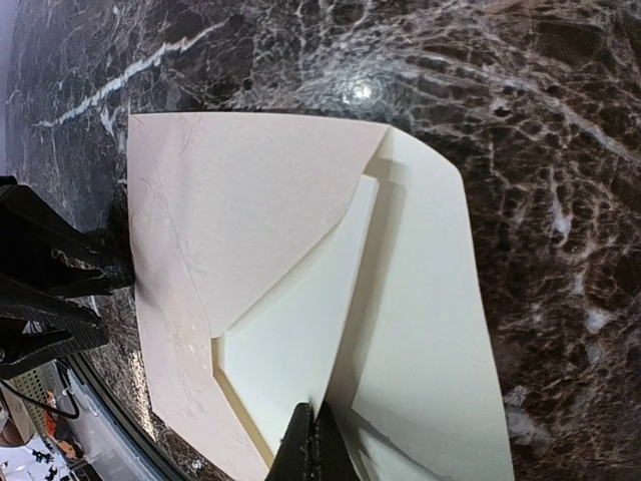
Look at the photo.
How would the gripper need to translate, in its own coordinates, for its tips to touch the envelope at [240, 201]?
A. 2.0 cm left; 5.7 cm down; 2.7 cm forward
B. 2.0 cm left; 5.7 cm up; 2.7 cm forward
B.
